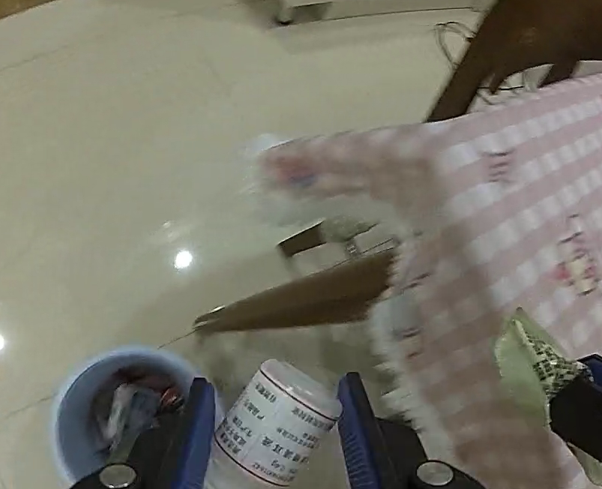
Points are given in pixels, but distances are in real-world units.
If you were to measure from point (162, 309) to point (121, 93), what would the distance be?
51.9 centimetres

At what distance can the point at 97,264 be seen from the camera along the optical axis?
84.2cm

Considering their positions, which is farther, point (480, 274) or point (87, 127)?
point (87, 127)

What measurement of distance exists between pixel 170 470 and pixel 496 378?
19.8 centimetres

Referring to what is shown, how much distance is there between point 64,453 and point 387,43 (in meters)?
1.333

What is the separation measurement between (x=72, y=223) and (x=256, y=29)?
72.0 cm

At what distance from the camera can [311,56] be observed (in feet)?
3.908

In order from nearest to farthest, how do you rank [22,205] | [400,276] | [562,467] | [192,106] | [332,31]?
[562,467]
[400,276]
[22,205]
[192,106]
[332,31]

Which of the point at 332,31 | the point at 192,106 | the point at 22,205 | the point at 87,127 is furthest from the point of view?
the point at 332,31

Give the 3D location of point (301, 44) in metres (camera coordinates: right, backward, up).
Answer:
(0.005, -1.199, 0.554)

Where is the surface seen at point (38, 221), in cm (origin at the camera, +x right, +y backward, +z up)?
(-52.9, -83.0, 5.3)

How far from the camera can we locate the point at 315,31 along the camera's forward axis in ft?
4.045

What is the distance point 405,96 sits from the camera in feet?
4.096

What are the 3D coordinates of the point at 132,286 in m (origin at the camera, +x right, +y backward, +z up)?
(-0.326, -0.850, -0.078)

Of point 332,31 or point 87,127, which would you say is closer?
point 87,127

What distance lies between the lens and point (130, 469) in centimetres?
7.4

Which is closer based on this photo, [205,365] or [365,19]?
[205,365]

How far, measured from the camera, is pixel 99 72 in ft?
3.228

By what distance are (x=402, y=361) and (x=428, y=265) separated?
0.071 m

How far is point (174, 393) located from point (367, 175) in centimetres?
62.1

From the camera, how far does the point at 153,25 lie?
107.8 cm

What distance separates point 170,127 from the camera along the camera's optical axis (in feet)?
3.246

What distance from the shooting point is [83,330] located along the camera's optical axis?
0.793 metres
